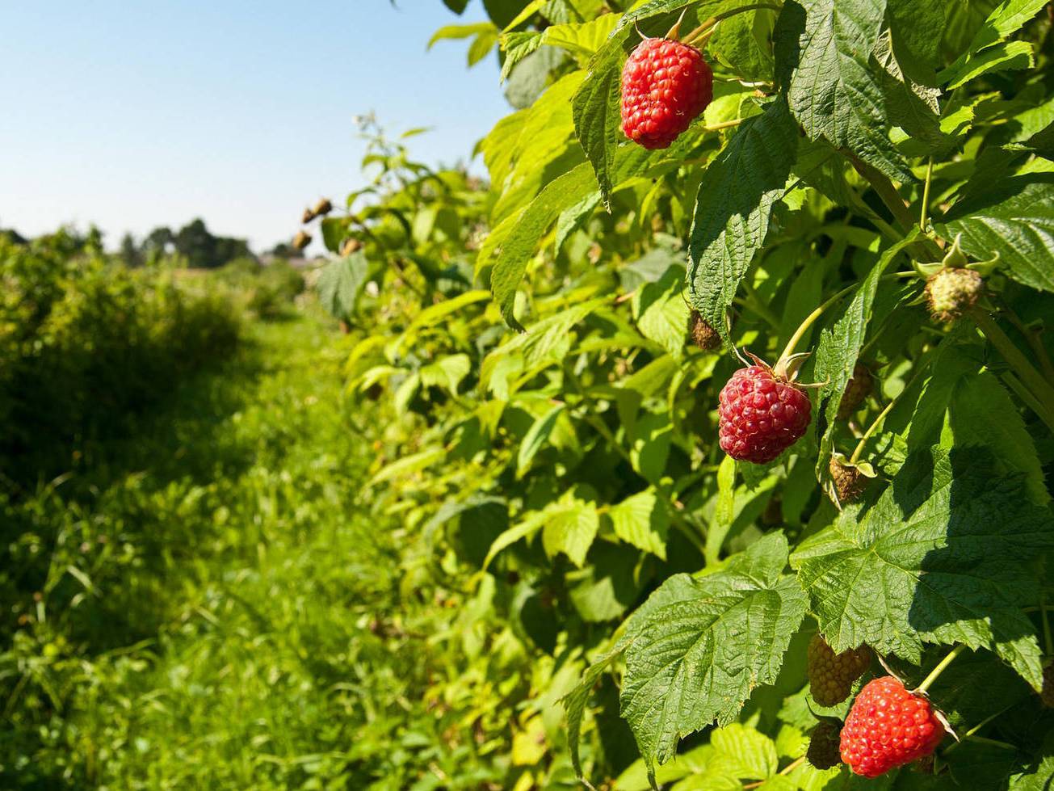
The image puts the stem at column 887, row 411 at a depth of 278mm.
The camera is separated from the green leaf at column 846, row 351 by 223mm.
